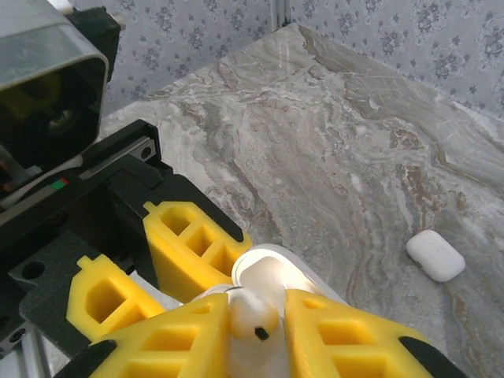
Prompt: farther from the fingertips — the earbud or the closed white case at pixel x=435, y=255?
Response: the closed white case

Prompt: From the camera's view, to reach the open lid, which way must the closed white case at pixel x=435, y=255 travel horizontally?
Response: left

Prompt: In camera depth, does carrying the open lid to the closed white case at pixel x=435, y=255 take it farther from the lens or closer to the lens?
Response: farther

